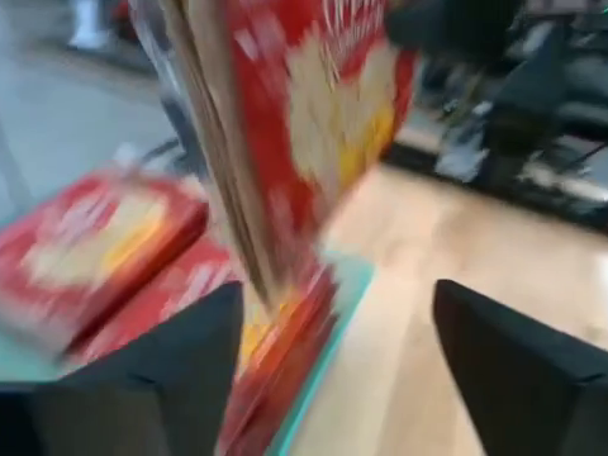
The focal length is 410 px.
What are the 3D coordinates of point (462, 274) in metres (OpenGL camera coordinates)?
(0.165, -0.048, -0.427)

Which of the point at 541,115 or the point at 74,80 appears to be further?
the point at 74,80

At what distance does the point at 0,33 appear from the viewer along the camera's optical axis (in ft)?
11.714

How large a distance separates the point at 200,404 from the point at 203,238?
25.2 cm

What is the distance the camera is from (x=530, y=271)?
0.448 m

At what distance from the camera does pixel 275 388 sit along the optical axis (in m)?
0.228

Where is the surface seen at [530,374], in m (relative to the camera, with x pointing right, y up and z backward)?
(0.038, -0.024, -0.068)

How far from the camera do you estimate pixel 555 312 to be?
0.398m

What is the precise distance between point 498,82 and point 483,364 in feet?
1.751

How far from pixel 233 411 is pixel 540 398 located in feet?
0.590

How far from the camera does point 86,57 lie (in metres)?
3.482

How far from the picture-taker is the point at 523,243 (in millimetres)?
493

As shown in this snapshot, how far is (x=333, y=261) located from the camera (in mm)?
316

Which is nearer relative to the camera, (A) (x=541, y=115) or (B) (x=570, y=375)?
(B) (x=570, y=375)

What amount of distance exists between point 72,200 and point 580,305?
1.574ft

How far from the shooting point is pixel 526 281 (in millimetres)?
432

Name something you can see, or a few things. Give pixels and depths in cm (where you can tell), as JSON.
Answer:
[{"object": "basket", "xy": [341, 281], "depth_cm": 30.3}, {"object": "bag", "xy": [313, 114]}]

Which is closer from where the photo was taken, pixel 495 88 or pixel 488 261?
pixel 488 261
